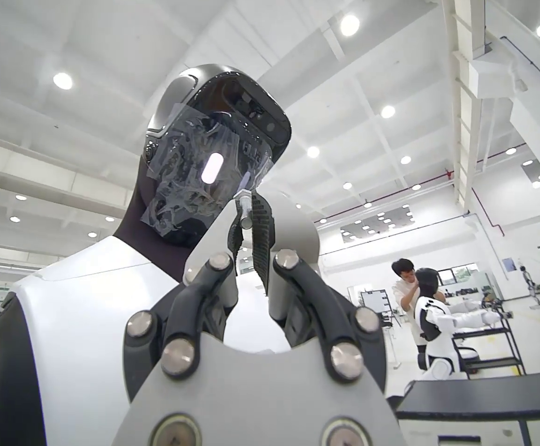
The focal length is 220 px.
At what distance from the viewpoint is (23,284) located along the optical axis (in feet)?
0.573

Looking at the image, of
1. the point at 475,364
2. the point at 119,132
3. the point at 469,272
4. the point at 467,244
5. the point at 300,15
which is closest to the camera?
the point at 475,364

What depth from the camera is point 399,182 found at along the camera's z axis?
5.564m

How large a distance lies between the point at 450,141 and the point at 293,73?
3.818 m

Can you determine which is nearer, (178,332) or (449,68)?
(178,332)

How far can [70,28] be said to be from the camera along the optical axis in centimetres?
231.2

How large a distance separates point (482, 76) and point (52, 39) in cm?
563.5

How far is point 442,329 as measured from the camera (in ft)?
4.581

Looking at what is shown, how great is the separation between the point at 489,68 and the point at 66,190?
21.123 feet

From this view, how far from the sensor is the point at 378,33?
2975 mm

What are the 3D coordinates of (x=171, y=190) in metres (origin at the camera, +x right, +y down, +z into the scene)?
(-0.112, -0.035, 0.245)

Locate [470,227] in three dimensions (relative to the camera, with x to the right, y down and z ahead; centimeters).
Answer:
(460.0, 12.0, 500.2)

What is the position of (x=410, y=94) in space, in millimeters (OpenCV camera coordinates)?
(2427, -2209, 3644)

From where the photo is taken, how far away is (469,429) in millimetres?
589

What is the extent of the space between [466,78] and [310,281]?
477.6 cm

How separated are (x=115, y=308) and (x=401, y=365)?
14.770 ft

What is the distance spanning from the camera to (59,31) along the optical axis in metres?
2.297

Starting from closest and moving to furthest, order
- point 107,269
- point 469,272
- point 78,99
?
1. point 107,269
2. point 78,99
3. point 469,272

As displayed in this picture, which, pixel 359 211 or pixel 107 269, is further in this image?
pixel 359 211

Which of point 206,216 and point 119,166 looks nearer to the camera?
point 206,216

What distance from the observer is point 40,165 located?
3178mm

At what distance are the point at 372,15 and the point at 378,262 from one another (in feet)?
17.054

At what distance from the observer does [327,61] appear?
3.316 m
